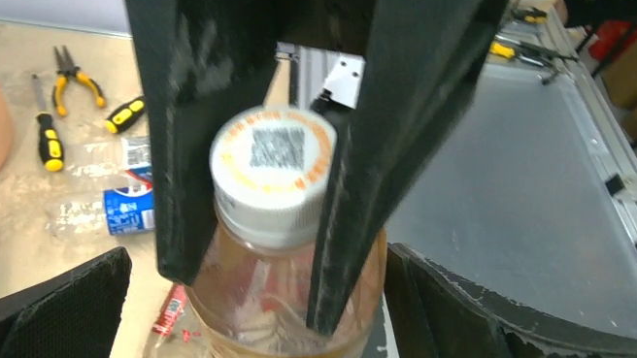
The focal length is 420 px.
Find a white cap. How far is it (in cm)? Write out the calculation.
Position in the image: (273, 147)
Edge pixels: (253, 243), (281, 107)
Size in pixels = √((281 - 253)² + (243 - 107)²) = 139 px
Real size ≈ 3.0 cm
Depth = focal length × real size / size in pixels = 420 × 3.0 / 139 = 9.1 cm
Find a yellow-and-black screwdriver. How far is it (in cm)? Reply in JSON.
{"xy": [50, 147], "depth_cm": 55.4}
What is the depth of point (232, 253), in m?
0.103
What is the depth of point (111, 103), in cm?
64.7
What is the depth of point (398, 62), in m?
0.069
